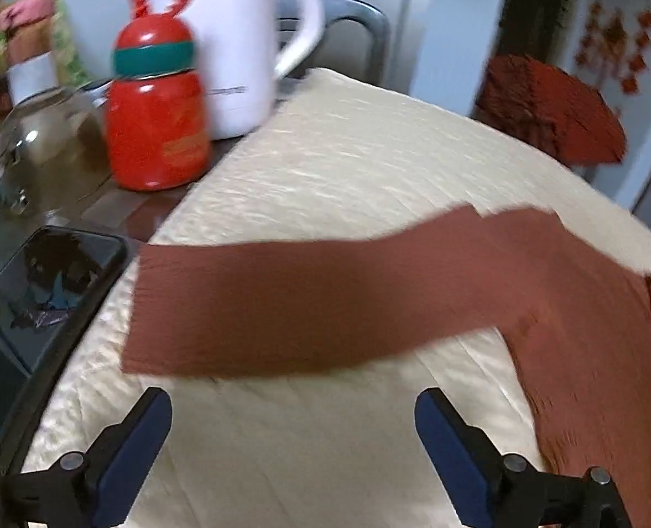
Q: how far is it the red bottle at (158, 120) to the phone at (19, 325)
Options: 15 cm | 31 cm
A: 15 cm
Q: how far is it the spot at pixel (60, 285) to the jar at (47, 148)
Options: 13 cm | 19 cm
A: 13 cm
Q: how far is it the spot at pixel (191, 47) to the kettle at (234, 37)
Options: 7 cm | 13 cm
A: 7 cm
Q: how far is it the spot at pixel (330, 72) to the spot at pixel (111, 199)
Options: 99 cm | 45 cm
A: 45 cm
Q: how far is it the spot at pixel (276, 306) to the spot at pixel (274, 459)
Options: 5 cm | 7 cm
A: 7 cm
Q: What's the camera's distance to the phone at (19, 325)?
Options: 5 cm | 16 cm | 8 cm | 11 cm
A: 11 cm
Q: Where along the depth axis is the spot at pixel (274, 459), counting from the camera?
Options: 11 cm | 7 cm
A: 11 cm
